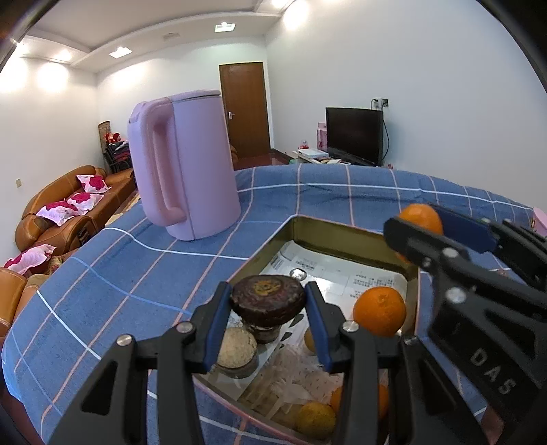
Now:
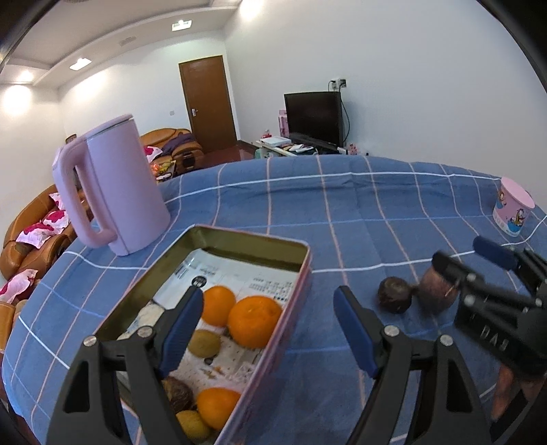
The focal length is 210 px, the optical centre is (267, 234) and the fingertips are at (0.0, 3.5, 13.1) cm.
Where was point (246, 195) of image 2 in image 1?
[327, 196]
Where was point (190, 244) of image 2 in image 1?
[288, 234]
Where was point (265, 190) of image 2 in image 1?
[347, 195]
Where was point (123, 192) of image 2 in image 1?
[204, 170]
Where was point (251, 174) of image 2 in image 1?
[332, 177]
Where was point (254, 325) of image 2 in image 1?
[391, 312]
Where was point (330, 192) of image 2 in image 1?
[404, 205]
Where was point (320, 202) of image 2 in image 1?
[396, 213]
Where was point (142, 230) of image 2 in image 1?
[214, 216]
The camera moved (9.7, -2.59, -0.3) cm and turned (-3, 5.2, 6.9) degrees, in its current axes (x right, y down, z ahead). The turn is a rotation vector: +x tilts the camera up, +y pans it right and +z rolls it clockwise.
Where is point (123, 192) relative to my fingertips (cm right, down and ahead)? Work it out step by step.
Match in image 1: (204, 170)
Lens distortion: too large to triangulate
Depth ~ 25.8 cm
Right of the camera ~ -21.7 cm
Down from the camera ~ -6.3 cm
Offset = (right, down, depth) - fingertips = (-21.7, -6.3, 25.8) - (0.0, 3.5, 13.1) = (-21.7, -9.8, 12.7) cm
Is that point where the fingertips would close? no
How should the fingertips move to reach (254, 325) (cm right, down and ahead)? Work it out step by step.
Match in image 1: (391, 312)
Lens distortion: too large to triangulate
Depth ~ 14.6 cm
Right of the camera ~ -1.0 cm
Down from the camera ~ 6.8 cm
Offset = (right, down, depth) - fingertips = (-1.0, 6.8, 14.6) - (0.0, 3.5, 13.1) = (-1.0, 3.3, 1.5) cm
Is that point where the fingertips would close? no
